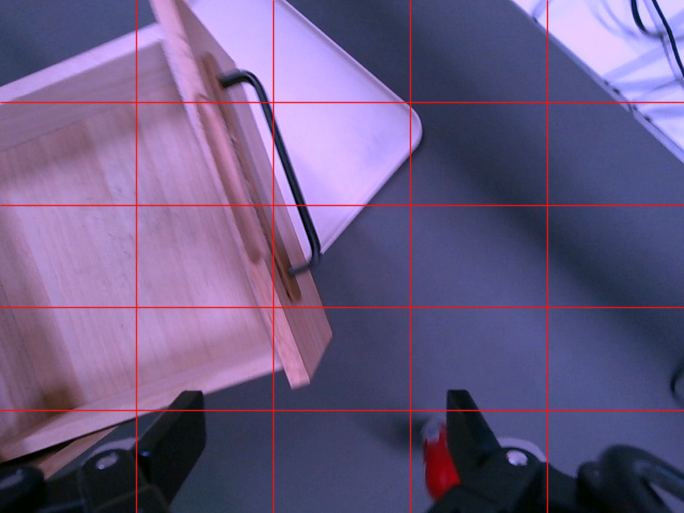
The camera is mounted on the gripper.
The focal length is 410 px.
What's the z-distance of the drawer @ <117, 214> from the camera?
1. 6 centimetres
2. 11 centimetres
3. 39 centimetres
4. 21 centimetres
3
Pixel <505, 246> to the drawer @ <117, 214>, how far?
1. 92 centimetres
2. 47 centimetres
2
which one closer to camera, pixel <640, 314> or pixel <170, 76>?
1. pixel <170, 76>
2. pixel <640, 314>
1
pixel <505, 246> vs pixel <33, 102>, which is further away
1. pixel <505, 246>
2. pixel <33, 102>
1
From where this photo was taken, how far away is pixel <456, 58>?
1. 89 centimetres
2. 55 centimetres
2
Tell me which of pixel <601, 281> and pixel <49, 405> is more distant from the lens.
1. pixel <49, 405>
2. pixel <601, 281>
2
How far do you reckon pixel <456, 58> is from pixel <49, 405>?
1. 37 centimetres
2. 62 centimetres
2
